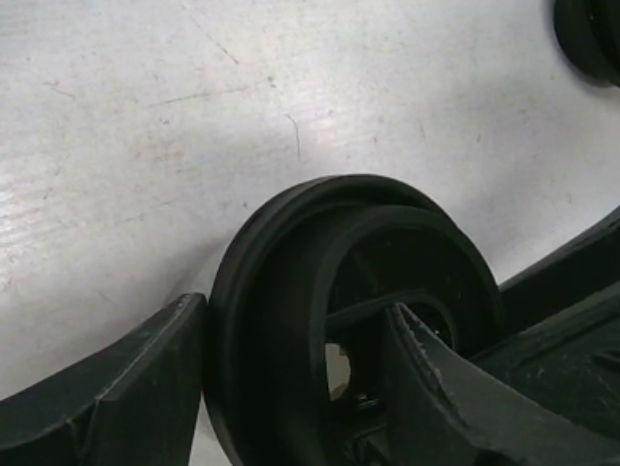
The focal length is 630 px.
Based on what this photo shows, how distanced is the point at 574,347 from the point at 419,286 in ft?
0.128

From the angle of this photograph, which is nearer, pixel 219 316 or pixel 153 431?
pixel 153 431

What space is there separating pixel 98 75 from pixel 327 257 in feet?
0.446

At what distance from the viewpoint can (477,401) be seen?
87 millimetres

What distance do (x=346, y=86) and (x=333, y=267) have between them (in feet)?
0.524

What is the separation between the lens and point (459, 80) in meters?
0.311

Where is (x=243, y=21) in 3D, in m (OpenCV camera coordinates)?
(-0.027, -0.086, 0.257)

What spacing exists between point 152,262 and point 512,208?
187 mm

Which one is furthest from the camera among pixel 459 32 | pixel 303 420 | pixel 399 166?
pixel 459 32

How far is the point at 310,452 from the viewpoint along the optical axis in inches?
5.07

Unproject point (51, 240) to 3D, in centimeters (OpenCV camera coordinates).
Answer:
(-8.9, 0.2, 21.5)

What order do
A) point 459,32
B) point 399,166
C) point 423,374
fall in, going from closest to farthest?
point 423,374, point 399,166, point 459,32

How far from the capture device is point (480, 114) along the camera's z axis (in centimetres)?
31.6

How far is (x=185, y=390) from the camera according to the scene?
127 mm

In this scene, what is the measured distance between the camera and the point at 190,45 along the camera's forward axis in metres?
0.245

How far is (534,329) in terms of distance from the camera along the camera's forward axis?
150 millimetres

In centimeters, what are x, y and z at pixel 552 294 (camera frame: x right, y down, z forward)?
(7.7, 1.9, 19.8)

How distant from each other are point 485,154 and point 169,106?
16.1 centimetres

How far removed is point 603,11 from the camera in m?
0.318

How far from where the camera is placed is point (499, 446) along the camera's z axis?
0.066 meters

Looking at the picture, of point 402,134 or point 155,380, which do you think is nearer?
point 155,380

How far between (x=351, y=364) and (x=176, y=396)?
42 millimetres
